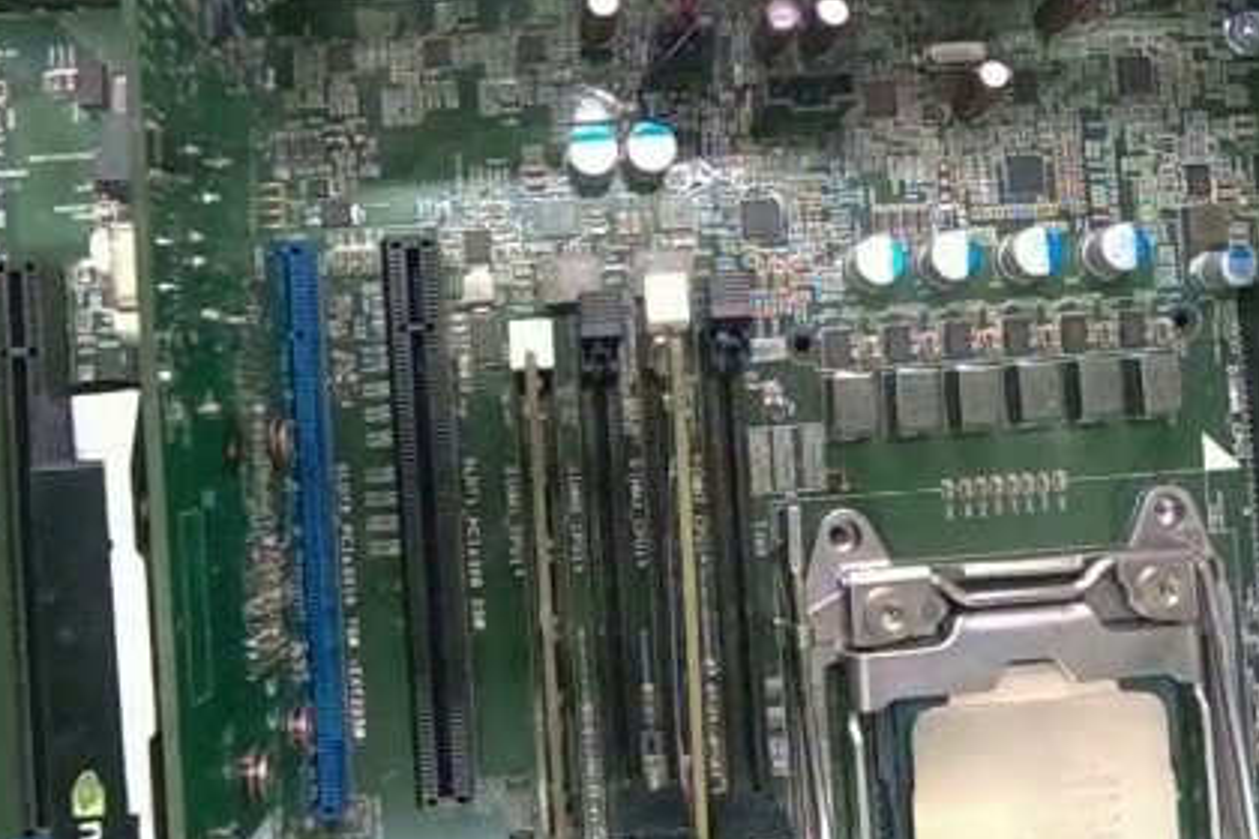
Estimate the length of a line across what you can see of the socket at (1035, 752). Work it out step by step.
Real size ≈ 7.3 cm
Edges: (818, 765), (1249, 740)
Apparent size = sqrt((1249 - 818)^2 + (765 - 740)^2) = 432 px
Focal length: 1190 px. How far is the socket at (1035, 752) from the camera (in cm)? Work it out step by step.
Depth = focal length * real size / apparent size = 1190 * 7.3 / 432 = 20.1 cm
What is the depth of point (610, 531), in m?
0.194
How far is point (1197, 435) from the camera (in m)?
0.202
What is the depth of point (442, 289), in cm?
19.3
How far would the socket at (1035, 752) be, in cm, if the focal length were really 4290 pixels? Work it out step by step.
Depth = focal length * real size / apparent size = 4290 * 7.3 / 432 = 72.5 cm
